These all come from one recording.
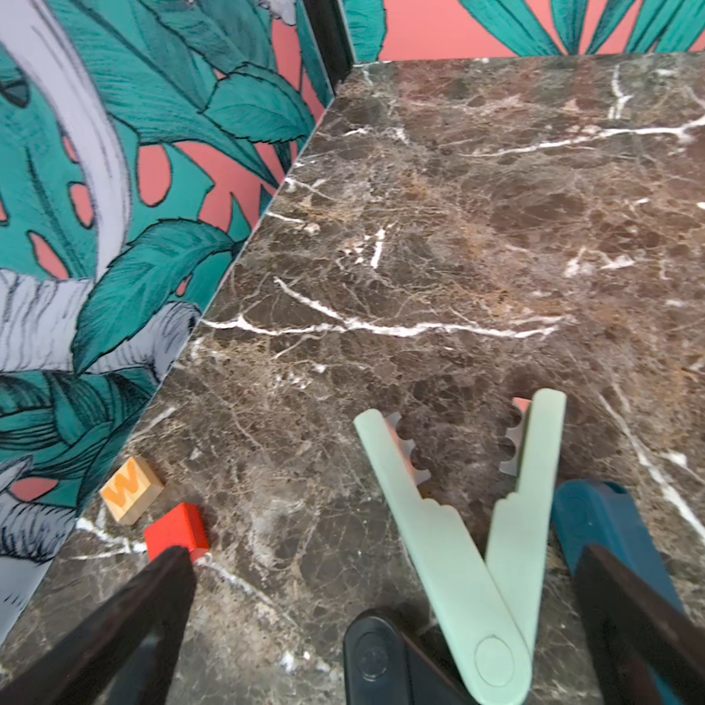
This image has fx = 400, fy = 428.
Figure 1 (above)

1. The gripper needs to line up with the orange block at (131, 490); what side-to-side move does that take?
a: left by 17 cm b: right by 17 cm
a: left by 17 cm
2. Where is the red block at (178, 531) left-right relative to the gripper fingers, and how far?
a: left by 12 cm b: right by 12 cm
a: left by 12 cm
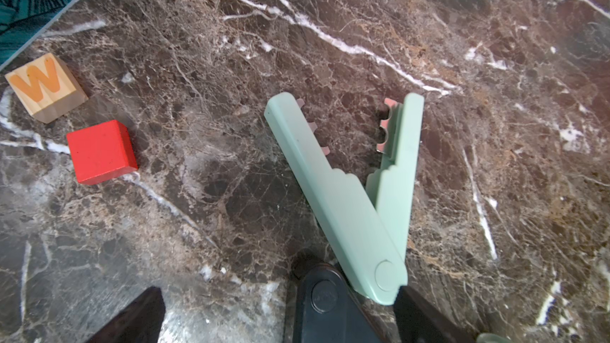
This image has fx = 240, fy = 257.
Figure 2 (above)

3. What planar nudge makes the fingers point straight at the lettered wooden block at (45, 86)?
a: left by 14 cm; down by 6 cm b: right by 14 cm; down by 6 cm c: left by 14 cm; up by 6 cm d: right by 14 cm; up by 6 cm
c: left by 14 cm; up by 6 cm
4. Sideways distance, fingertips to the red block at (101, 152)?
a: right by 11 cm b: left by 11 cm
b: left by 11 cm
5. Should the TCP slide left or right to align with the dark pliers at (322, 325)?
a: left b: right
b: right
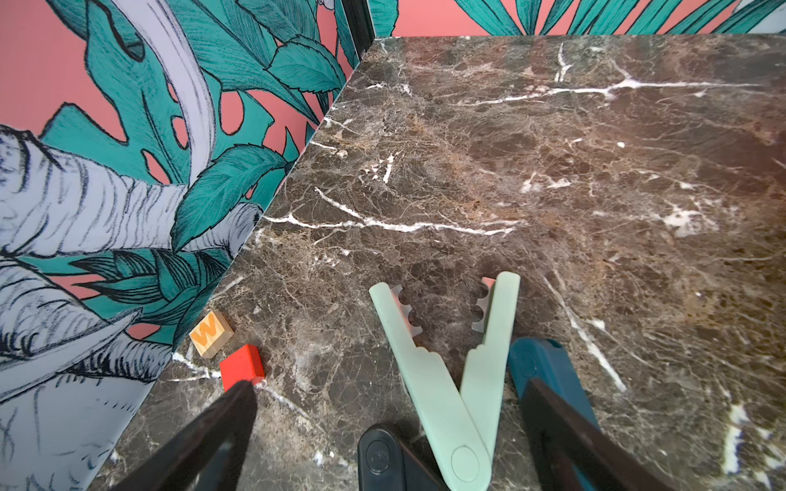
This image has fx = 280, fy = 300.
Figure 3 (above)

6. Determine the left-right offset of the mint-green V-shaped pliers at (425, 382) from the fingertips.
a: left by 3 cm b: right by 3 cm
b: right by 3 cm
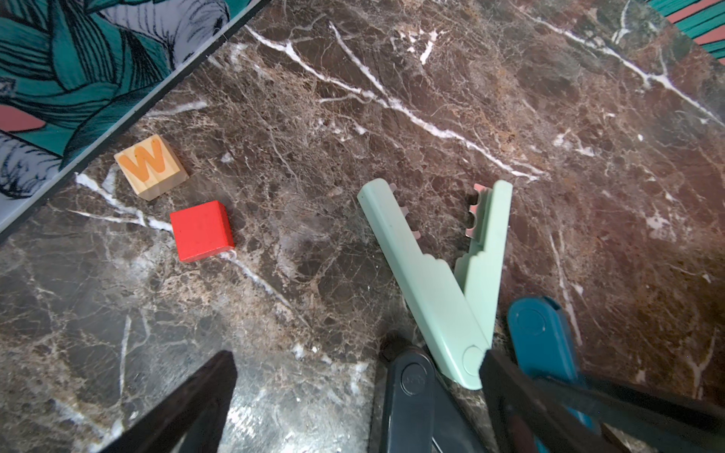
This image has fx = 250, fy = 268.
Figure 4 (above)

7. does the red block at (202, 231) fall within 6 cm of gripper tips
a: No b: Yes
a: No
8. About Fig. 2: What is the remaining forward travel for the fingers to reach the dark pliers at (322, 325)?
2 cm
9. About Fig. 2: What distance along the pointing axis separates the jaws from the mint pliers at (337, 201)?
6 cm
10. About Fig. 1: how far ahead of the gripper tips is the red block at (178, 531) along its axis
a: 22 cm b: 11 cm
b: 11 cm
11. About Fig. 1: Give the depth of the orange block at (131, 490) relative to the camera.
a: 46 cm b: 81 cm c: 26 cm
c: 26 cm
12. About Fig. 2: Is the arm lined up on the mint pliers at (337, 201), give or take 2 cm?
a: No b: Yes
a: No
